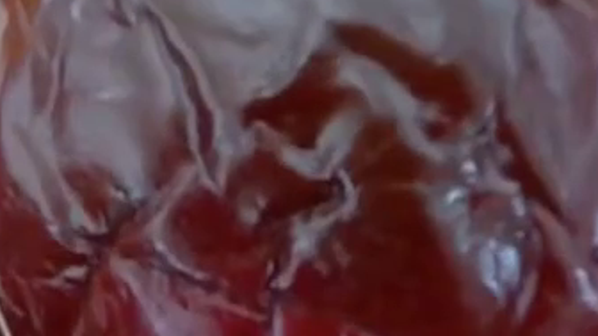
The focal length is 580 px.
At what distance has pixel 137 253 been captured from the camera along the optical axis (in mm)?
60

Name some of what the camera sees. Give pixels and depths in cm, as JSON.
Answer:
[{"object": "dark red wrinkled fruit", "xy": [333, 203], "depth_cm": 6.1}]

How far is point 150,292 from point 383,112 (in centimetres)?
3.1

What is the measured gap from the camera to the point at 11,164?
0.064 metres

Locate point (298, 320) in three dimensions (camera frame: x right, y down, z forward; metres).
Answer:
(0.000, 0.016, 0.059)

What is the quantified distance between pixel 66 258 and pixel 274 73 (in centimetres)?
3.1

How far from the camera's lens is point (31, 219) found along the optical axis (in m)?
0.063

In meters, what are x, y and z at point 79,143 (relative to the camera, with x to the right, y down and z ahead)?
(-0.025, -0.003, 0.063)

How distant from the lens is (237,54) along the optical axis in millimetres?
63

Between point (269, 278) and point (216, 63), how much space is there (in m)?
0.024

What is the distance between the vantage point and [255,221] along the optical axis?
0.198 feet

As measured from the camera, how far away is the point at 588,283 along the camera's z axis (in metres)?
0.064

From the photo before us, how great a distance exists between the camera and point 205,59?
0.063 meters

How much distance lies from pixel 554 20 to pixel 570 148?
1.4 centimetres

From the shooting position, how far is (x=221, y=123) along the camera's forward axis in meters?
0.062
